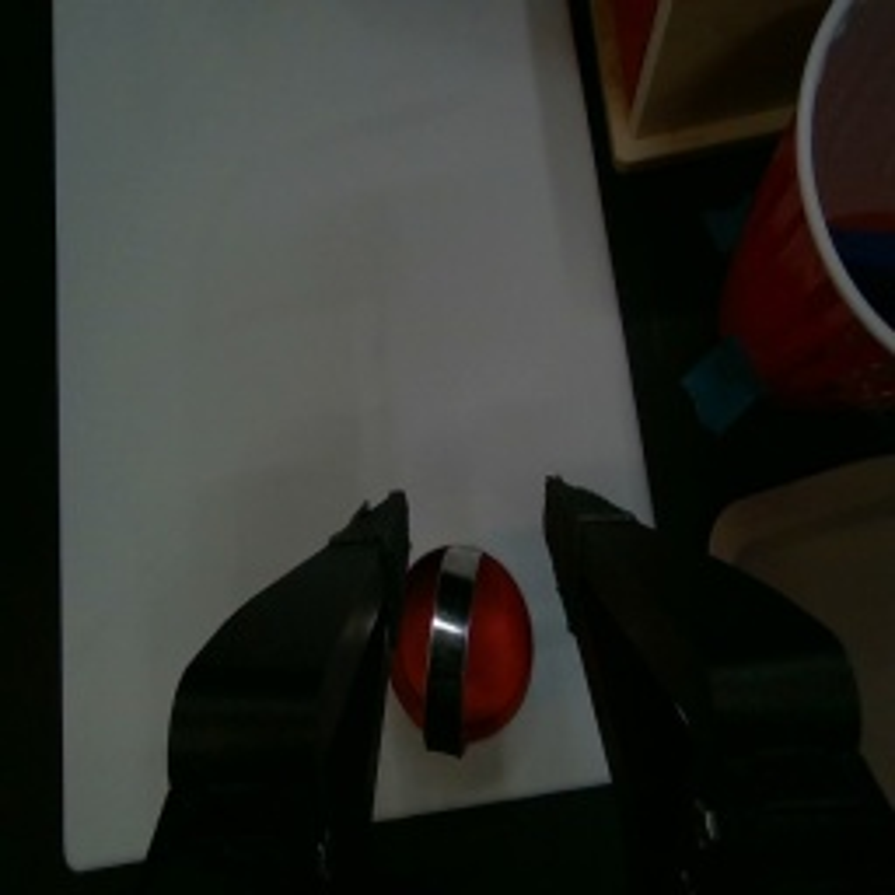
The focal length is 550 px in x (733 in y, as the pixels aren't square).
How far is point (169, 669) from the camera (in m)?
0.236
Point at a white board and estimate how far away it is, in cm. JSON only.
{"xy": [319, 260], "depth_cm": 25.1}
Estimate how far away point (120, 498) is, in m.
0.247
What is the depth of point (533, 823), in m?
0.225
